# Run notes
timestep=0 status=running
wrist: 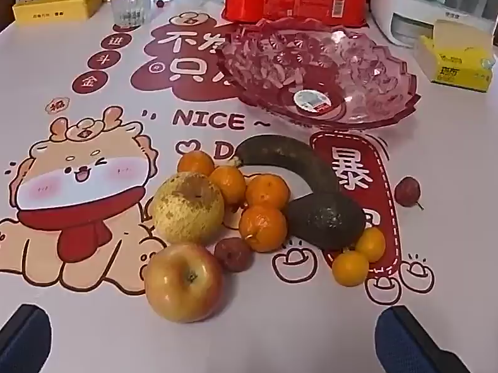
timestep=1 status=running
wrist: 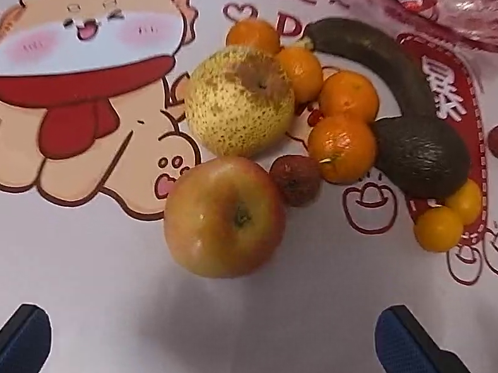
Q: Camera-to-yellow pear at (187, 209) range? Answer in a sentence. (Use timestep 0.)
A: The range from the camera to the yellow pear at (187, 209) is 33.4 cm.
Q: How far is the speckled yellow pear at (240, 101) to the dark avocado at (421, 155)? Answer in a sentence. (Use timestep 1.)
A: The speckled yellow pear at (240, 101) and the dark avocado at (421, 155) sit about 12.5 cm from each other.
